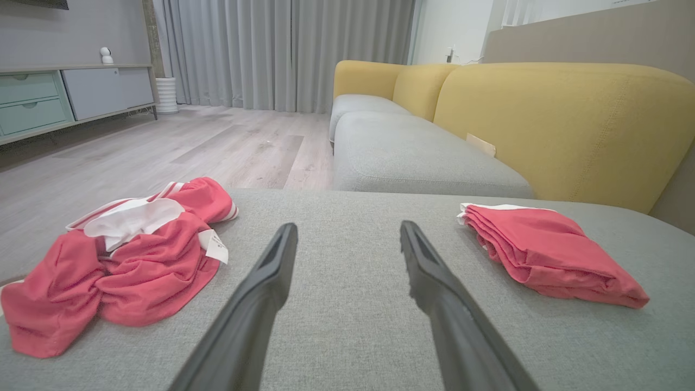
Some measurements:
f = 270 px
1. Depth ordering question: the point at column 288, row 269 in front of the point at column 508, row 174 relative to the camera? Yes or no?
yes
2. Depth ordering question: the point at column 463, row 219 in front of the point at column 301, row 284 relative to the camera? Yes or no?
no
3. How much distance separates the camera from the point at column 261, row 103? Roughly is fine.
about 367 centimetres
